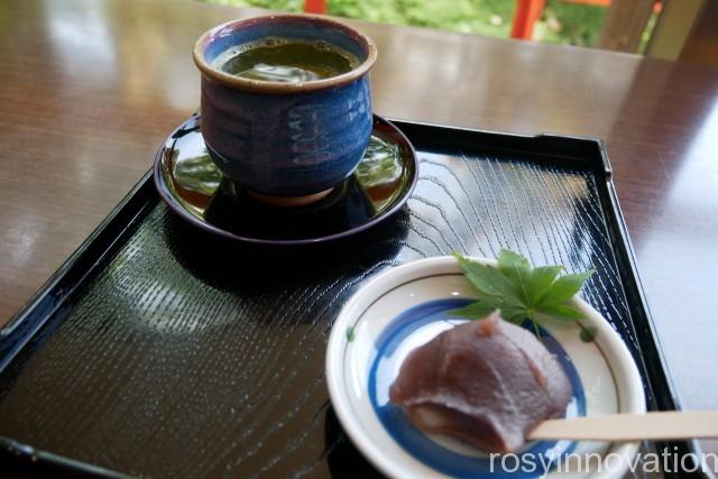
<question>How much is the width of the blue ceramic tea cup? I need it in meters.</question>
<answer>0.086 m</answer>
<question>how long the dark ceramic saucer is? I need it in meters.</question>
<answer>0.125 m</answer>
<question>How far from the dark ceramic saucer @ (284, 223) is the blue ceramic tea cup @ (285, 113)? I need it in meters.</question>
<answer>0.060 m</answer>
